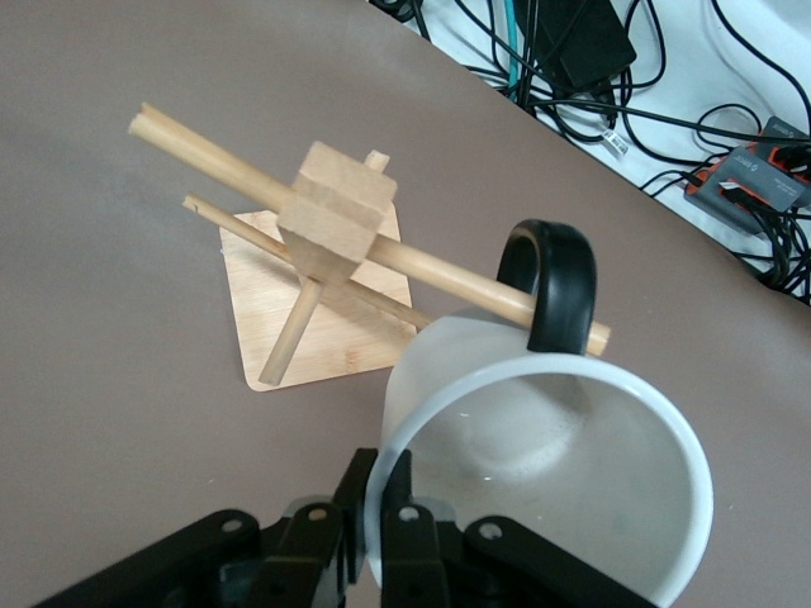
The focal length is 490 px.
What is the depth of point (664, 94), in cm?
54.1
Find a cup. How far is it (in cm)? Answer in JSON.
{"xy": [559, 442], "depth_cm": 19.3}
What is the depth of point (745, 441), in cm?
54.2
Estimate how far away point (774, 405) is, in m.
0.550
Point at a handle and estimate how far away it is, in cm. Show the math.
Location: (548, 259)
Endpoints: (541, 351), (550, 223)
Apparent size = √((550 − 541)² + (351 − 223)²) = 128 px
Actual size ≈ 3.5 cm
Distance from the camera = focal length × actual size ÷ apparent size = 490 × 3.5 ÷ 128 = 13.4 cm
